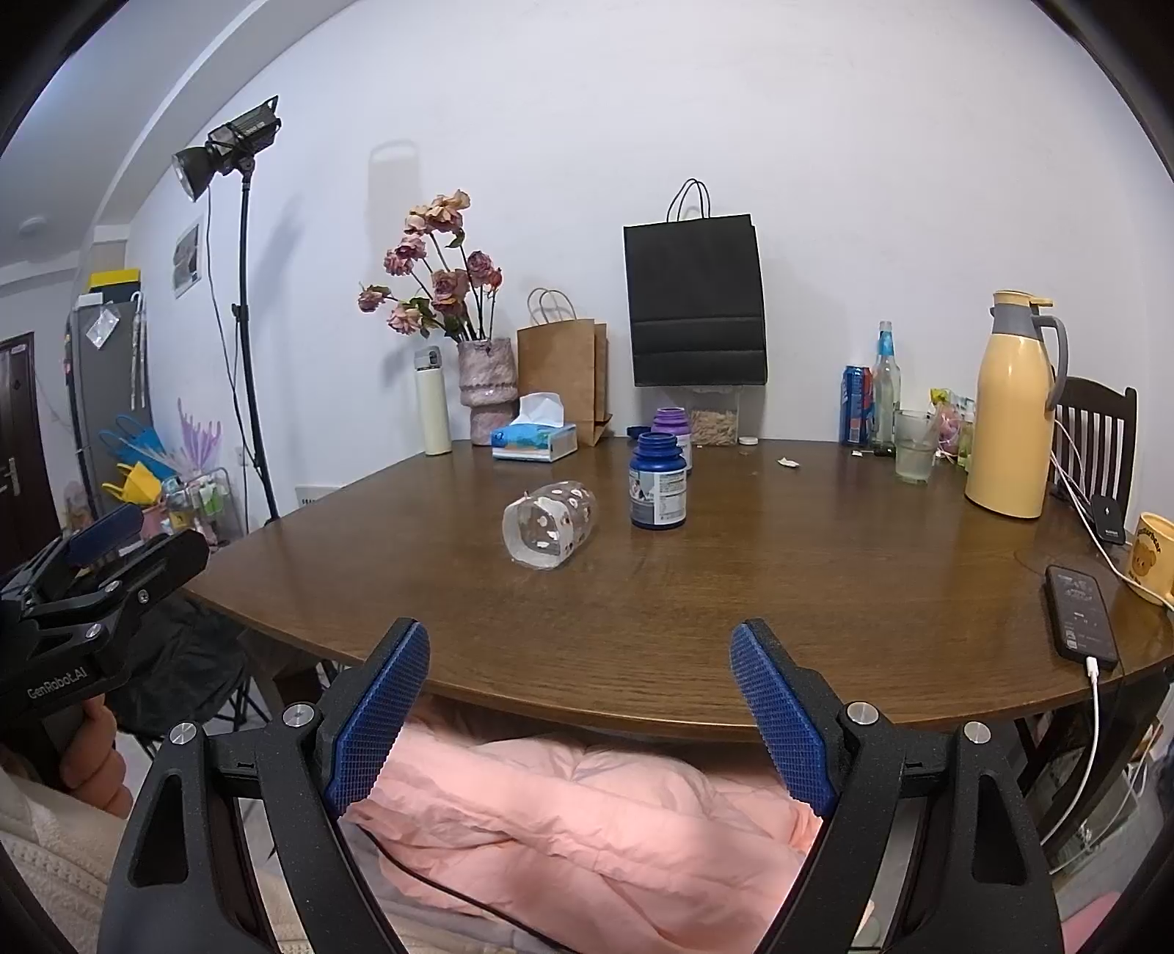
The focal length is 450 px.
(1) In centimetres, what is the displacement from the camera's optical center to the purple bottle? Use the axes x right, y down, z forward.
Solution: (13.2, -11.2, 64.2)
(2) Determine the vector, in centimetres, from the camera's origin to the blue-lidded jar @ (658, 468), with components along x right, y down, z forward.
Solution: (8.1, -2.9, 45.7)
